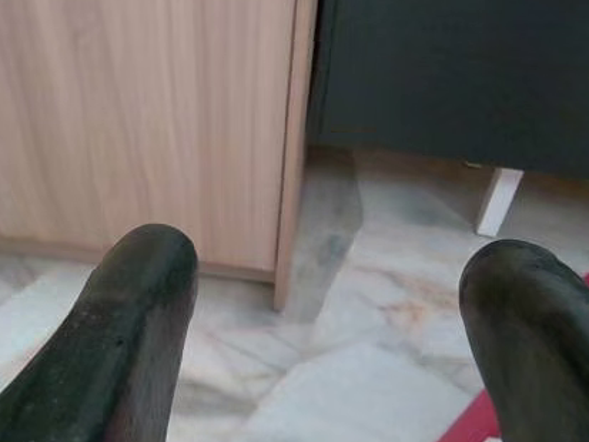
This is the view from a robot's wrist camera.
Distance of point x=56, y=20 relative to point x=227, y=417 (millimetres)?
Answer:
Around 537 mm.
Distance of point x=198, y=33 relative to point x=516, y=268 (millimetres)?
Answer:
Around 607 mm.
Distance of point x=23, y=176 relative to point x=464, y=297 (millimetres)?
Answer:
Around 806 mm.
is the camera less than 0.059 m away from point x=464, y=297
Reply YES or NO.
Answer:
NO.
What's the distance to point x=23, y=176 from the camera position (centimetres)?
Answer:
Around 80.0 cm.
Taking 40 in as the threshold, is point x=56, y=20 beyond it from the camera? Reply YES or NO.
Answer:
NO.
